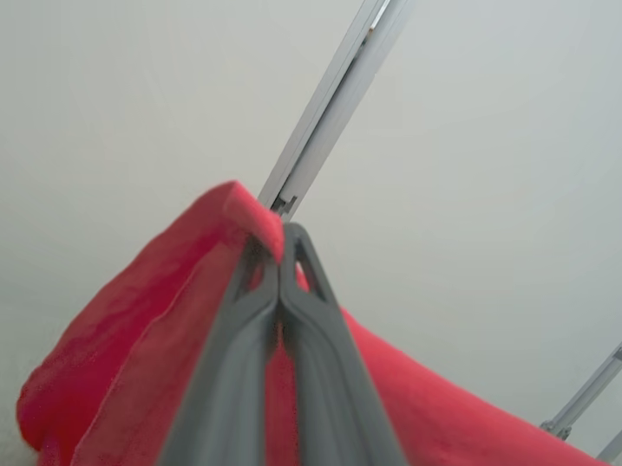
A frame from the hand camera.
Report the depth difference of pixel 202,74 with respect to pixel 200,271. I need it in cm. Leave out the unit.
45.3
Ranking pixel 582,294 and pixel 614,174 by distance from the camera, which comes out farther?
pixel 582,294
I'm wondering how far pixel 614,174 is from pixel 613,161. I need it in cm. Leave out the unit.
3.3
Quick one: depth of pixel 232,92? I need it in cm. Leave out the unit.
60.5
